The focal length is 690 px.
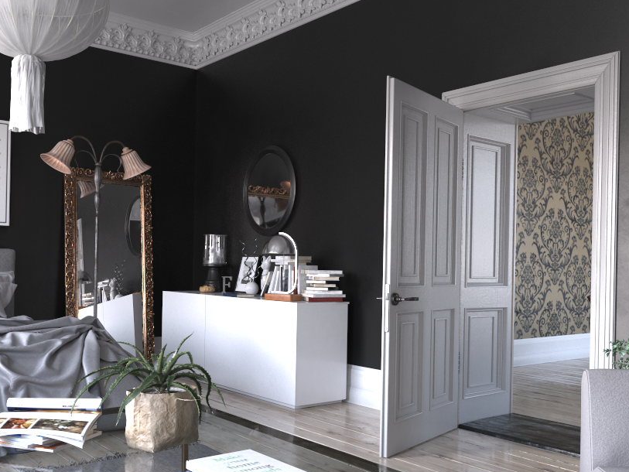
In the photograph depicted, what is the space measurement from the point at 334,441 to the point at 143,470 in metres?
2.75

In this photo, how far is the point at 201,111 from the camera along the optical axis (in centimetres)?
824

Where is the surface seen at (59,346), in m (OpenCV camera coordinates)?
(-1.71, 0.74, 4.56)

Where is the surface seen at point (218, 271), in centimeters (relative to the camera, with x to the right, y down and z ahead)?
(-105, 39, 747)

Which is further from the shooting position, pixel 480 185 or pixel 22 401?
pixel 480 185

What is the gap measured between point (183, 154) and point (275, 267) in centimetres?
257

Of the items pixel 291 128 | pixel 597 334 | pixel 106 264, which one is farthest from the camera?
pixel 106 264

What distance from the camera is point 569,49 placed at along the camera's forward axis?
4.50 meters

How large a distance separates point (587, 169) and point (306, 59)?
4.85m

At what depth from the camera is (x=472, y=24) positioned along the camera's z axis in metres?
5.13

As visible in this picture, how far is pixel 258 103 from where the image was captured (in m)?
7.30

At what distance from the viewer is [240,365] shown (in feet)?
20.3

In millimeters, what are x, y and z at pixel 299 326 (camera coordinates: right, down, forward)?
(-126, 735, 5567)

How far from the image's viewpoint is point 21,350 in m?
4.43

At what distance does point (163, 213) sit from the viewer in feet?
26.4

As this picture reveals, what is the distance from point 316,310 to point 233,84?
126 inches

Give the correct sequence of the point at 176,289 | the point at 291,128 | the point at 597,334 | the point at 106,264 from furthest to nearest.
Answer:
the point at 176,289 > the point at 106,264 > the point at 291,128 > the point at 597,334

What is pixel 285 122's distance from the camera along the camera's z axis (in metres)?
6.91

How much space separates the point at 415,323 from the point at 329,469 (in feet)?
8.36

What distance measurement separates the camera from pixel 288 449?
2294mm

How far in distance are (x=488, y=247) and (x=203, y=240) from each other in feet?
10.8

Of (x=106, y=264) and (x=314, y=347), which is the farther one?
(x=106, y=264)

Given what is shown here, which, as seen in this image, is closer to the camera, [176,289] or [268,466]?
[268,466]
